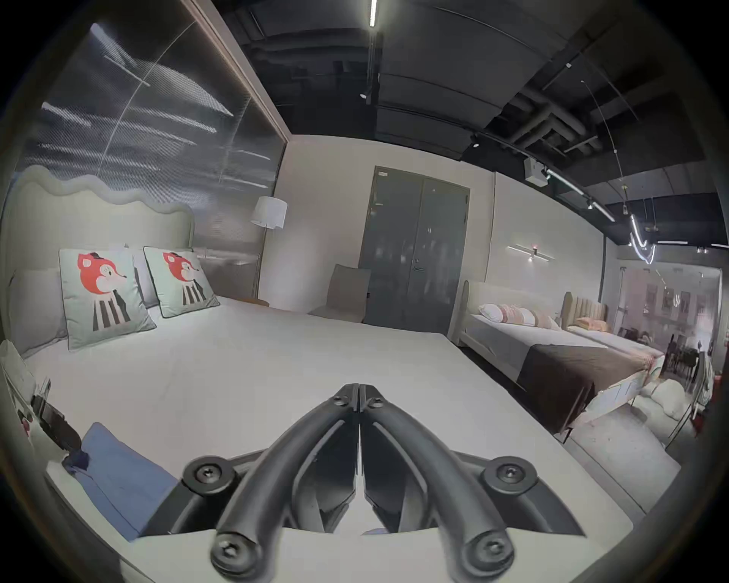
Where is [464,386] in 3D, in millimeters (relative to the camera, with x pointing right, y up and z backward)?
(359, -337, -673)

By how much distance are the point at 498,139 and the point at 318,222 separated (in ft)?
8.68

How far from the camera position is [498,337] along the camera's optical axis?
195.5cm

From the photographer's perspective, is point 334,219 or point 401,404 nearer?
point 401,404

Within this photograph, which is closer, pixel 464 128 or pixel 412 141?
pixel 464 128

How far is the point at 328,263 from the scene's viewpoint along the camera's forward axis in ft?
9.30

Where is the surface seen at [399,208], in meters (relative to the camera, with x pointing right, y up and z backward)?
(0.476, 1.157, -2.796)

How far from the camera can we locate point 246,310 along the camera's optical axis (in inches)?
45.30

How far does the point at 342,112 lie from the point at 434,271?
9.379ft

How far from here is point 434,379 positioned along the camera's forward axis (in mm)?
719

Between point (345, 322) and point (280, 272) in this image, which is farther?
point (280, 272)

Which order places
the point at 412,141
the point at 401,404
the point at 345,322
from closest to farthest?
the point at 401,404 < the point at 345,322 < the point at 412,141

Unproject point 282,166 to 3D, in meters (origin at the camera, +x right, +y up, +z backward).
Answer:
(-1.207, 1.860, -2.669)

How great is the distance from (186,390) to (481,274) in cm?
339.7

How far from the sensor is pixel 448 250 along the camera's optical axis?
2.88 m

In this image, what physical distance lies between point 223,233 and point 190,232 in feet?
1.88

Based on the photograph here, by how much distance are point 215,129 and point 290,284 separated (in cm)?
210.3

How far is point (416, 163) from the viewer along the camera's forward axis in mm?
2716

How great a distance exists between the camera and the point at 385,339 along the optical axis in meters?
1.10

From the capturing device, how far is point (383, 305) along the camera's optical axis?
2944mm

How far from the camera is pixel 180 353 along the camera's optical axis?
0.51 meters

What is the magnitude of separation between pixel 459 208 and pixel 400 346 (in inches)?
102.92

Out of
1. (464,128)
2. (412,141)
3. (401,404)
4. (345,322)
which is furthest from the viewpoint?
(412,141)
